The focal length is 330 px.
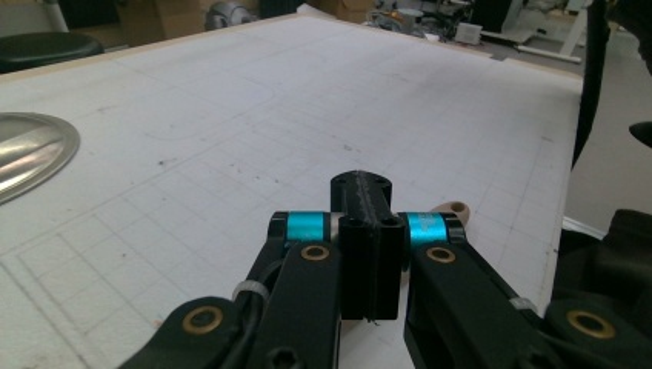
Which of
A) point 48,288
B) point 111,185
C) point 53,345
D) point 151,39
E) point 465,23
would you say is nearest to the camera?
point 53,345

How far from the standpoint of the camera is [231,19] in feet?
7.955

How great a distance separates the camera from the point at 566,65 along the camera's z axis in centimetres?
275.0

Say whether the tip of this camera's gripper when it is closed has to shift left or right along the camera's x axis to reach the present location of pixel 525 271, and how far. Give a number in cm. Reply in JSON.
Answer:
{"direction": "right", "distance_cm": 10.6}

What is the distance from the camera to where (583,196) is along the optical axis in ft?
4.365

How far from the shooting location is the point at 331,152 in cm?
27.7

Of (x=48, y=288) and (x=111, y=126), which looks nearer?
(x=48, y=288)

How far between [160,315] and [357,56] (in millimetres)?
430

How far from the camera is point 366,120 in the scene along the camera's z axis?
0.327 m

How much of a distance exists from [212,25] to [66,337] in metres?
2.688

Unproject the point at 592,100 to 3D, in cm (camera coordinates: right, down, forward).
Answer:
(33.1, -10.4, 41.2)

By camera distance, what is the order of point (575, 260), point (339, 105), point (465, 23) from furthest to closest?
point (465, 23) → point (339, 105) → point (575, 260)

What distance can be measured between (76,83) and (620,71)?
11.970 feet

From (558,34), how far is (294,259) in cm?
409.4

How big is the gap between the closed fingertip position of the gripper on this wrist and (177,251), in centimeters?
12.3

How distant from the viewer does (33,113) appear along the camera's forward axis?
29.5 centimetres

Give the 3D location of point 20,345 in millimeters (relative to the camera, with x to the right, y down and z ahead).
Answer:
(-132, 69, 143)

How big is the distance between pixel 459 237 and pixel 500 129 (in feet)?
0.976

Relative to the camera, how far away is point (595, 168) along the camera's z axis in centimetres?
149.8

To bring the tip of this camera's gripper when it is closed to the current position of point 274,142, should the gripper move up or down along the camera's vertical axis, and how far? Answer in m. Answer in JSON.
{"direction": "up", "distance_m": 0.043}

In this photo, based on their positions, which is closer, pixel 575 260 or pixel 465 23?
pixel 575 260

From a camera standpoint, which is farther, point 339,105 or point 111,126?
point 339,105

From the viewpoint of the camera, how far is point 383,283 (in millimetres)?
76

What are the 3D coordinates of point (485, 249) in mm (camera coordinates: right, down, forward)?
(97, 40, 203)

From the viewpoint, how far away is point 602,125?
6.174 feet

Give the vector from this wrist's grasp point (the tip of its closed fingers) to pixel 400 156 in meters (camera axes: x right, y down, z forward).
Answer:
(0.053, -0.031, 0.167)

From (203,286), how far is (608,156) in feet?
6.636
